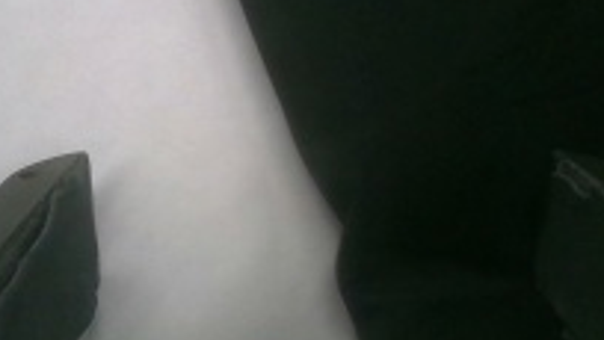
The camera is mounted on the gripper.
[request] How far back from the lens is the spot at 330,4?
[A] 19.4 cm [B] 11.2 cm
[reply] [B]
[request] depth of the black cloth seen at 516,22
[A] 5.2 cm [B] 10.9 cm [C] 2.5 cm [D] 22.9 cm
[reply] [B]
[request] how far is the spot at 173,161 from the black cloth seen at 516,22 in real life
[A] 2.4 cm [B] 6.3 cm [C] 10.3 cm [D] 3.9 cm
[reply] [B]
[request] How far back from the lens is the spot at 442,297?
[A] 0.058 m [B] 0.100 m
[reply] [B]
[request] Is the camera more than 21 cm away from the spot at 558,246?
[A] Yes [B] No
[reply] [B]
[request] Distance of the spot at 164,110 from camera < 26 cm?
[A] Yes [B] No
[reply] [A]
